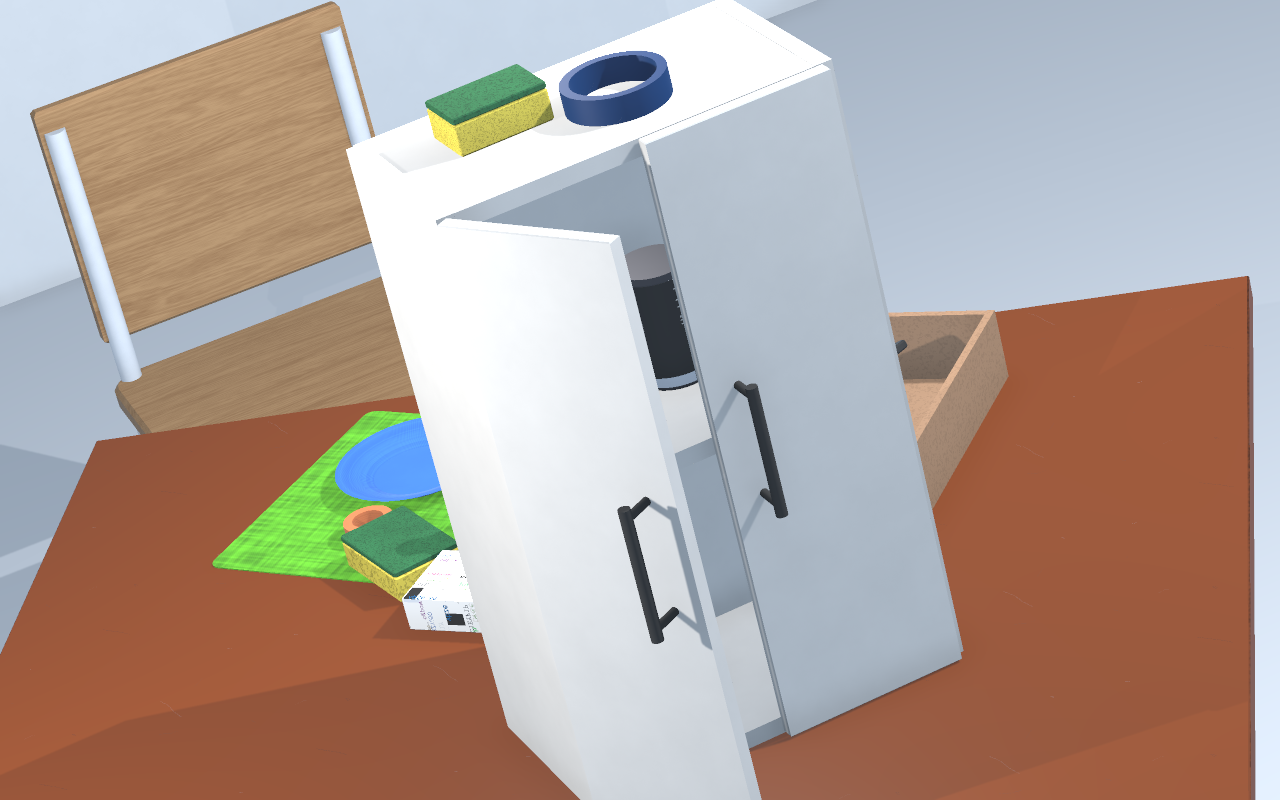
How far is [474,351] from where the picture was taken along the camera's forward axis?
3.63 meters

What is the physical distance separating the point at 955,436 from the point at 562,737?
23.57 inches

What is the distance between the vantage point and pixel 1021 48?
23.661 ft

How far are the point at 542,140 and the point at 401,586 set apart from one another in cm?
71.2

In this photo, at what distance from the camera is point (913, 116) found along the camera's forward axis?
7.07m

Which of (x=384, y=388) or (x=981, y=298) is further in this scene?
(x=981, y=298)

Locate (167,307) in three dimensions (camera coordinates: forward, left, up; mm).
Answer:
(5773, 614, 120)

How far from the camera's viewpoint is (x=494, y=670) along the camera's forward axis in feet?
13.09

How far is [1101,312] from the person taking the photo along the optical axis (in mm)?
4474

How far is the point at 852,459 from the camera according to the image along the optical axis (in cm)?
382.6

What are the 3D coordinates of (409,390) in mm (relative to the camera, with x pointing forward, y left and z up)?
(5575, 289, 12)

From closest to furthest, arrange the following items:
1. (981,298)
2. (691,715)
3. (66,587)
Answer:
(691,715) → (66,587) → (981,298)

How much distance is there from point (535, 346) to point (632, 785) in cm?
43.5

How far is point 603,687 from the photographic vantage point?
147.87 inches

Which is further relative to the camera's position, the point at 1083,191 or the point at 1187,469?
the point at 1083,191

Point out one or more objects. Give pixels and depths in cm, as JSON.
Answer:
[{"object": "sponge", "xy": [395, 549], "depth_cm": 429.2}]

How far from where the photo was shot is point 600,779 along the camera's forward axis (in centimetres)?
381.9

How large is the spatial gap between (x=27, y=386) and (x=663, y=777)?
3322 millimetres
